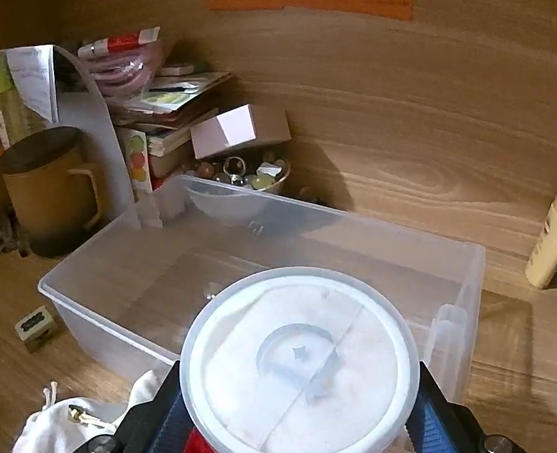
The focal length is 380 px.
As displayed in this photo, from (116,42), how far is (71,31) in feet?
0.58

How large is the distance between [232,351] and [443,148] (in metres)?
0.31

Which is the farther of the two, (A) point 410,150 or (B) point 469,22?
(A) point 410,150

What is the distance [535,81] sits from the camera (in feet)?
0.86

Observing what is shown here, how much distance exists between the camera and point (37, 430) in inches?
5.84

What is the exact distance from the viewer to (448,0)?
0.26 metres

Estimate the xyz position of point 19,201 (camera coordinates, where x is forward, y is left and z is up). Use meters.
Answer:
(0.315, 0.254, 0.032)

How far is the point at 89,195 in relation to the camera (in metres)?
0.35

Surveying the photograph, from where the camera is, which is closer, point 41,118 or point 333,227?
point 333,227

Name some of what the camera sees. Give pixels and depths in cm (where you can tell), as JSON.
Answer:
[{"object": "cream bottle", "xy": [554, 234], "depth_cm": 27.3}, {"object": "round white lidded tub", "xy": [300, 365], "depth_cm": 9.3}, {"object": "clear plastic bin", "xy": [104, 315]}]

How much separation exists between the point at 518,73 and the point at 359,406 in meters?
0.32

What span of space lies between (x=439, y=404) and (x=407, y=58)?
0.31m

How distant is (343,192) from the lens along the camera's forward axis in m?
0.41

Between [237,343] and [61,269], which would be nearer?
[237,343]

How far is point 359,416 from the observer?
8.1 centimetres

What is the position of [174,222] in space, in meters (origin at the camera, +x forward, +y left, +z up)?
(0.334, 0.092, 0.005)

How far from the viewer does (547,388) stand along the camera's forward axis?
216 mm

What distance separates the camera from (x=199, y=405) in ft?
0.28
